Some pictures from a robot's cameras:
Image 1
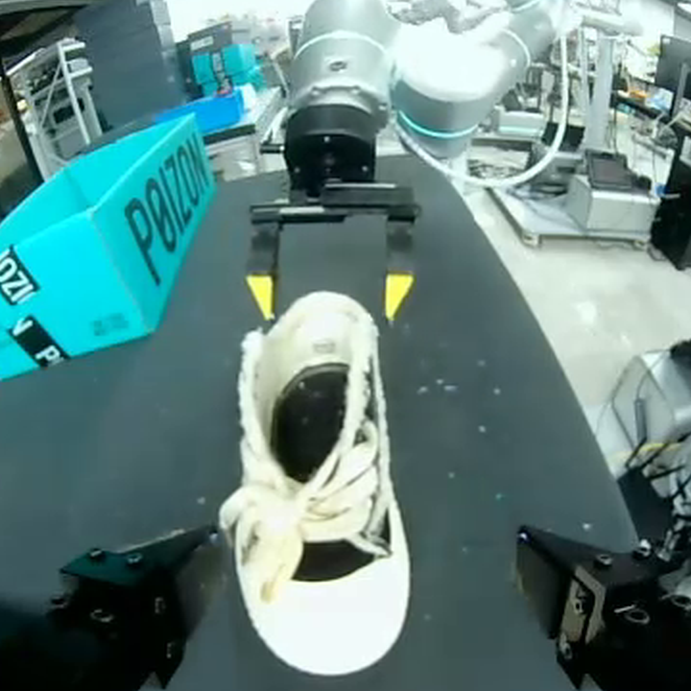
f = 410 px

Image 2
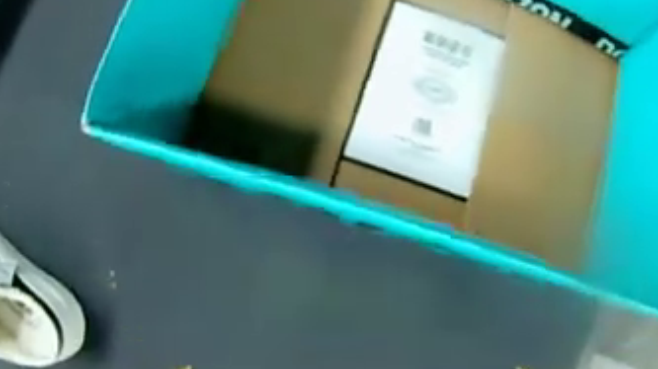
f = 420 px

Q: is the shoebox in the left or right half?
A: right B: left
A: A
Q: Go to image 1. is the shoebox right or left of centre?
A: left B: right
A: A
